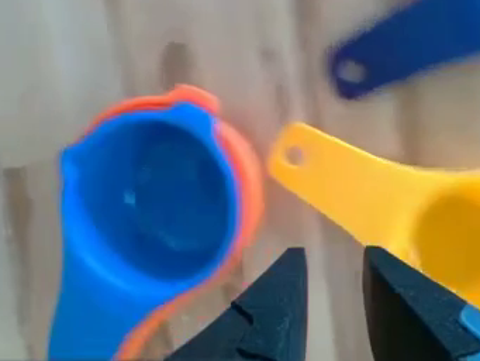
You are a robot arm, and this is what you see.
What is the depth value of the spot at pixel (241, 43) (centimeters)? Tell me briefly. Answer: The spot at pixel (241, 43) sits about 23.8 cm away.
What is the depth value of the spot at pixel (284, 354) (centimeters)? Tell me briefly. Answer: The spot at pixel (284, 354) sits about 6.0 cm away.
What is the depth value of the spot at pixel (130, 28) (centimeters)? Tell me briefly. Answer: The spot at pixel (130, 28) sits about 25.2 cm away.
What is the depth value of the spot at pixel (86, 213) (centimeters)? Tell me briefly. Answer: The spot at pixel (86, 213) sits about 20.6 cm away.
